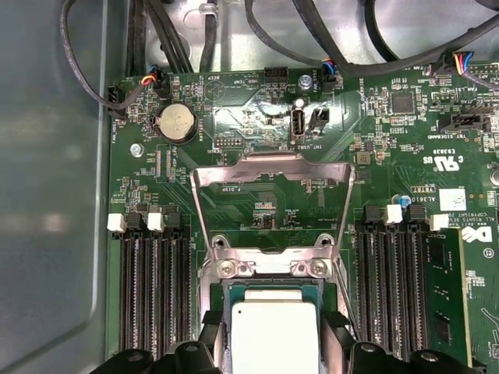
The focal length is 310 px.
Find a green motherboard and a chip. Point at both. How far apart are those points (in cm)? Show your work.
Green motherboard: at (416, 132), depth ≈ 16.4 cm
Chip: at (402, 100), depth ≈ 16.6 cm
Offset across the image ≈ 1.8 cm
Depth offset = 16.6 - 16.4 = 0.2 cm
Distance = sqrt(offset across the image^2 + depth offset^2) = sqrt(1.8^2 + 0.2^2) = 1.8 cm
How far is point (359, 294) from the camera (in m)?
0.16
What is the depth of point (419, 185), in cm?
16.1
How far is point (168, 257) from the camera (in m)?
0.16
